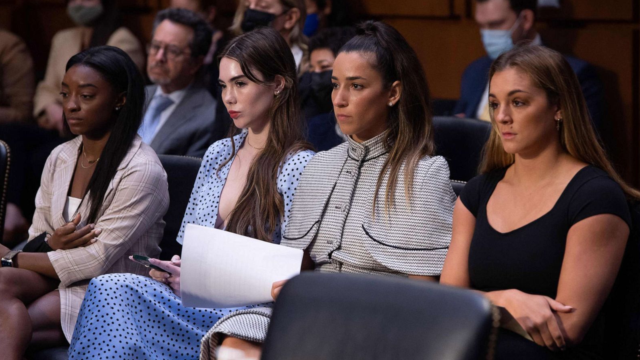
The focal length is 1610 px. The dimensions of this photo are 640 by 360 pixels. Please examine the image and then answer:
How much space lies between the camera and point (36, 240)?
5.24 m

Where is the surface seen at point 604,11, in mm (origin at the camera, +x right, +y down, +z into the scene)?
(1407, -834, 7969)

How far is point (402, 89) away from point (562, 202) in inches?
37.7

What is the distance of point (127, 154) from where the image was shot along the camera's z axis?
17.2ft

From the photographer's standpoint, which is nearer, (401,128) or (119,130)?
(401,128)

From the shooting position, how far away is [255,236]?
4805 millimetres

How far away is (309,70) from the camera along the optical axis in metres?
7.44

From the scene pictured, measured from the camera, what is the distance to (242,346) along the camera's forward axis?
386cm

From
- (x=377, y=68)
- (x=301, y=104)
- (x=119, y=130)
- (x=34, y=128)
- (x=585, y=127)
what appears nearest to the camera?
(x=585, y=127)

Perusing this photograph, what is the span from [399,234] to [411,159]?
0.23 metres

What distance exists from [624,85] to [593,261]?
454cm

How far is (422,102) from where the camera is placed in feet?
14.6

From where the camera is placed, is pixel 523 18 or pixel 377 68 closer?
pixel 377 68

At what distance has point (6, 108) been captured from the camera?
10.5m

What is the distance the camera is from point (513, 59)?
148 inches

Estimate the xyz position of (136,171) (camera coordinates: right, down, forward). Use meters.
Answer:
(-0.58, -0.03, 5.11)

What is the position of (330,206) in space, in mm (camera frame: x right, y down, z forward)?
(29, 75, 4547)

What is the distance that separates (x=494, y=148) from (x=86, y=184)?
67.8 inches

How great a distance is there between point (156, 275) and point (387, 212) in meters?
0.88

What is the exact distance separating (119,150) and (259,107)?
0.50m

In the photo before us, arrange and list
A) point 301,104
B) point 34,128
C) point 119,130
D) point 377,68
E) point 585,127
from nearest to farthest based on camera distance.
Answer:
point 585,127 → point 377,68 → point 119,130 → point 301,104 → point 34,128

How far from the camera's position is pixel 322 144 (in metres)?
6.42
